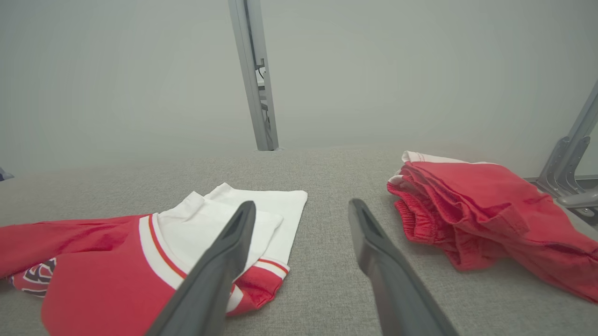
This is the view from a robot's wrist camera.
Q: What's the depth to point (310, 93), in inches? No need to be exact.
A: 25 inches
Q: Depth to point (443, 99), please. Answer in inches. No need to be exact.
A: 25 inches
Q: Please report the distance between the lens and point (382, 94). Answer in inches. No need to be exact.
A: 25 inches
